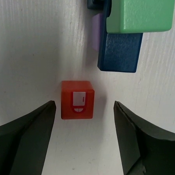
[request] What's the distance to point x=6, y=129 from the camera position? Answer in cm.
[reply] Approximately 8 cm.
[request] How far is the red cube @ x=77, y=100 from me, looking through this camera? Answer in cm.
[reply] About 14 cm.
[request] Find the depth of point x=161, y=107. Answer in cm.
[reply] Approximately 19 cm.
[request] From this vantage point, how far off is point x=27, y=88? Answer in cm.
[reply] Maybe 16 cm.
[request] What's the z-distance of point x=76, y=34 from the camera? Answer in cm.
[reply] Looks like 15 cm.
